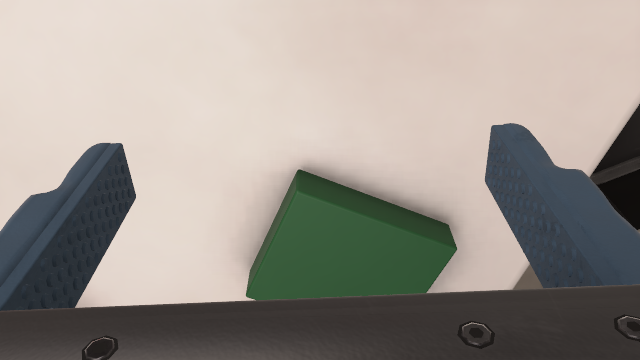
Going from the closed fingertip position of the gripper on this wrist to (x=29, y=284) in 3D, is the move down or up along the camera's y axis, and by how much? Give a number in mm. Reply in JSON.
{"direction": "down", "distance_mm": 27}

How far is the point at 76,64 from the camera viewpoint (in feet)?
1.060

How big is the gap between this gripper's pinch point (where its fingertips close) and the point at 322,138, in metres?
0.187

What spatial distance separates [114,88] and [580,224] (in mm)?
295

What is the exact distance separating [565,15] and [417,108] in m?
0.100

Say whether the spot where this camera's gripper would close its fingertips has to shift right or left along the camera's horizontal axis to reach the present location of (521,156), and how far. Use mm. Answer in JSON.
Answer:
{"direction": "right", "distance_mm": 57}

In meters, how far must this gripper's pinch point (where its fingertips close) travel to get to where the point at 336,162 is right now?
0.196

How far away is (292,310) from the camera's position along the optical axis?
75mm

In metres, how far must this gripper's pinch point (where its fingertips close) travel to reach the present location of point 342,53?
0.173

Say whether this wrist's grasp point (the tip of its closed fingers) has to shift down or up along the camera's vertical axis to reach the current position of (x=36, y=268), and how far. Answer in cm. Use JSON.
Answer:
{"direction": "down", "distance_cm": 2.4}

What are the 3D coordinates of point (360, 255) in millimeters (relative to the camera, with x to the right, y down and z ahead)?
(28, 52, 362)

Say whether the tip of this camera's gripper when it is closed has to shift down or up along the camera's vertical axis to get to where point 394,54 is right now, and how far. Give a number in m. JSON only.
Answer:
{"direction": "up", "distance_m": 0.071}

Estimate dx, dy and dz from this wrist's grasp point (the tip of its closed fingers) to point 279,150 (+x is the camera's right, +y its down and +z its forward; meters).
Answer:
(-0.023, -0.014, 0.190)

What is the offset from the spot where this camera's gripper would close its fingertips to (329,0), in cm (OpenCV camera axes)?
(0.9, -9.8, 14.1)

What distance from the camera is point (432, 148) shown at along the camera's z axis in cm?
35.4

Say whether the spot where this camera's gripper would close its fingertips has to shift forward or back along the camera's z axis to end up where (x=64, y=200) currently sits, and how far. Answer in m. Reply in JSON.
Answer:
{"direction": "back", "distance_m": 0.034}

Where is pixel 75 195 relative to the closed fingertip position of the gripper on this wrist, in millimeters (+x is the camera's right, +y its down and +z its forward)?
(-58, 10, -31)

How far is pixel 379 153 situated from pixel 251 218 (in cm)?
10.5

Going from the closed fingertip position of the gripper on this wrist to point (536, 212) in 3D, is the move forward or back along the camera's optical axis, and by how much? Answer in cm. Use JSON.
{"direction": "back", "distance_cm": 3.8}

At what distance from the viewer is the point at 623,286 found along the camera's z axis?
0.076 meters
